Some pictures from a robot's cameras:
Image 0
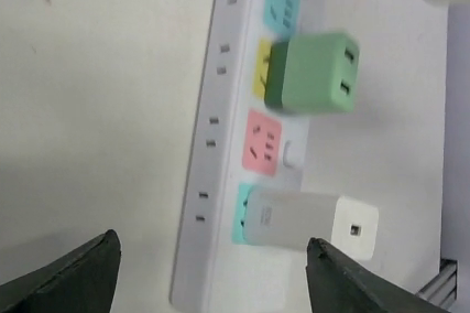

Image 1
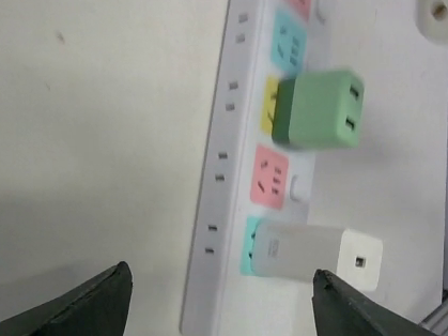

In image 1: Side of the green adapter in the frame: right.
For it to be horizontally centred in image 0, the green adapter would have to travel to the left.
